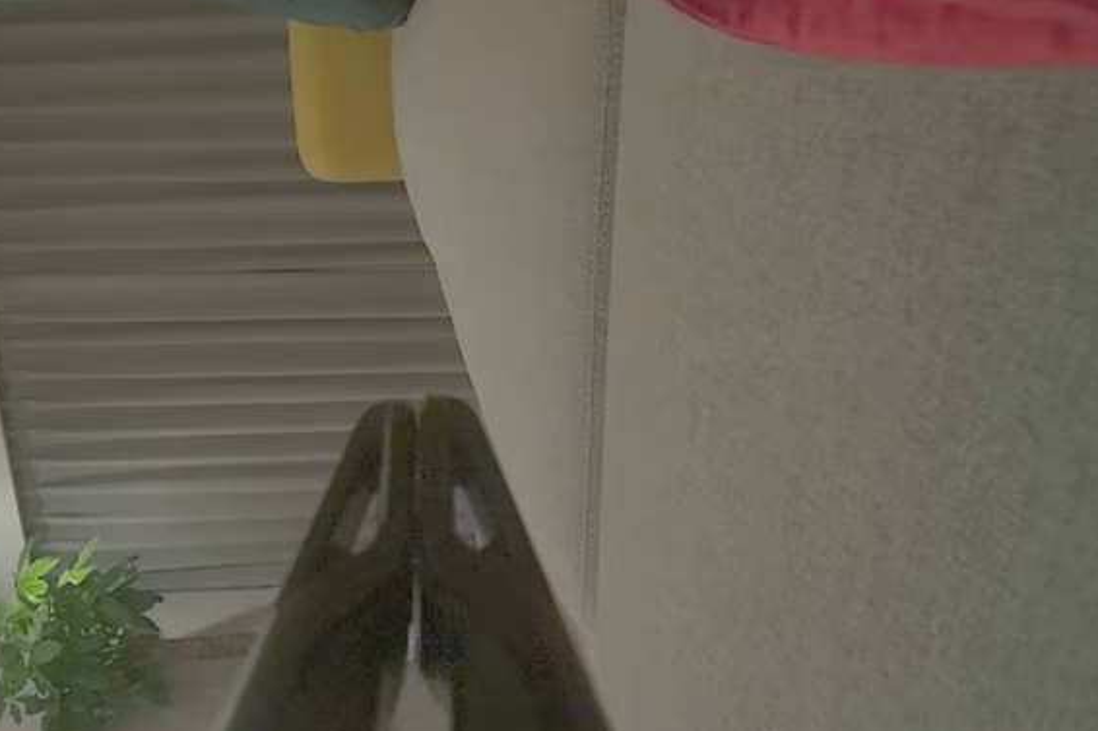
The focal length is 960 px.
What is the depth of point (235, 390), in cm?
420.6
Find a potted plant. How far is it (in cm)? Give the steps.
Position in the image: (74, 677)
Endpoints: (16, 578), (129, 711)
Span in pixels = √((129 - 16)² + (711 - 578)²) = 175 px
Physical span ≈ 69.4 cm
Depth = focal length × physical span / span in pixels = 960 × 69.4 / 175 = 380.7 cm
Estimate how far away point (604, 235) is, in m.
0.636
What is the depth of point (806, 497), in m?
0.235
